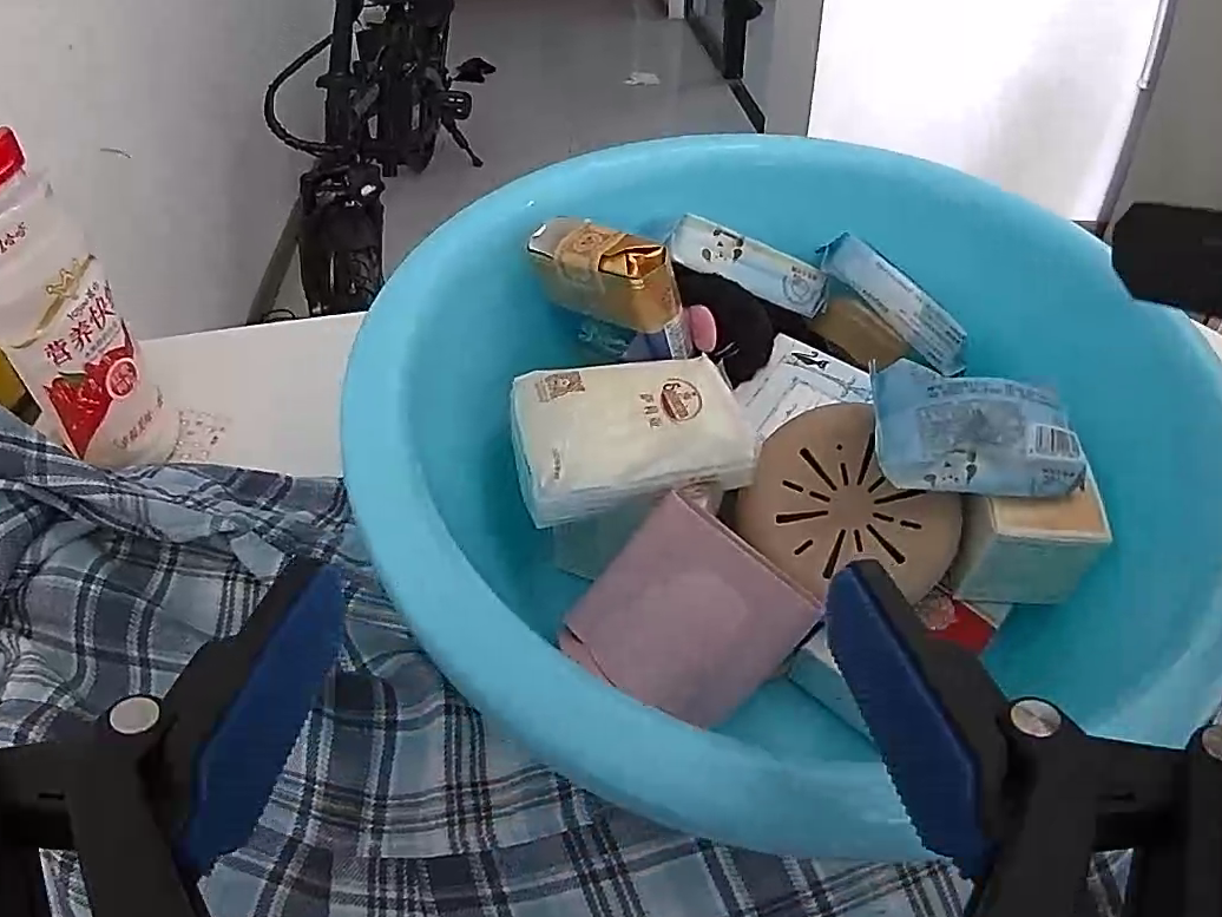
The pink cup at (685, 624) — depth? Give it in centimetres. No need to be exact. 21 centimetres
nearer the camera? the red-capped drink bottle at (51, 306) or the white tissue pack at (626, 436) The white tissue pack
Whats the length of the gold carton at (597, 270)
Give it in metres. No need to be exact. 0.06 metres
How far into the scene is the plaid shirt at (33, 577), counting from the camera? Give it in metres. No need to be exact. 0.23 metres
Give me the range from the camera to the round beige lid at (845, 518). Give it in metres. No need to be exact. 0.23 metres
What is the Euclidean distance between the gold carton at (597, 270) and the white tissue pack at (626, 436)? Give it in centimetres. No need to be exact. 6 centimetres
